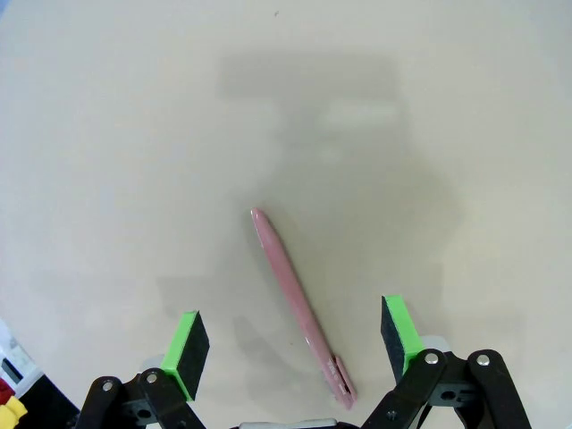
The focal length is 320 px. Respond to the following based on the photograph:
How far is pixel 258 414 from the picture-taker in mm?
207

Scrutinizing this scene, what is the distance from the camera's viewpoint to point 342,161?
0.482ft

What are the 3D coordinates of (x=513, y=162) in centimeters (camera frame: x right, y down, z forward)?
(11.3, -3.1, 13.5)

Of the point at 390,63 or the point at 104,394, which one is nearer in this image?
the point at 104,394

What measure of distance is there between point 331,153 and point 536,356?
202 millimetres

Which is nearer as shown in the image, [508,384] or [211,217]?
[508,384]

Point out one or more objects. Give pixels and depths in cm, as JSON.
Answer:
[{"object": "pink pen", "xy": [298, 304], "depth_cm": 16.8}]

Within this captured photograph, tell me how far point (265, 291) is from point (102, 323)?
0.130m

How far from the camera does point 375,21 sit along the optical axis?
124 millimetres

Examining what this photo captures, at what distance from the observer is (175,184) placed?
0.526 feet

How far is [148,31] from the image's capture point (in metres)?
0.136

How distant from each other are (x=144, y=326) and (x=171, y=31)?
0.179 meters

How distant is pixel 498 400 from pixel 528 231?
4.45 inches

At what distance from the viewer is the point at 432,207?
148 millimetres

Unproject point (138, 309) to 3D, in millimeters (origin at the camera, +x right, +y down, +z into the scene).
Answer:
(-98, 56, 190)

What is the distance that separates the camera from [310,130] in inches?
5.68

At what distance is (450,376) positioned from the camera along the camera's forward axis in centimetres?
9.0
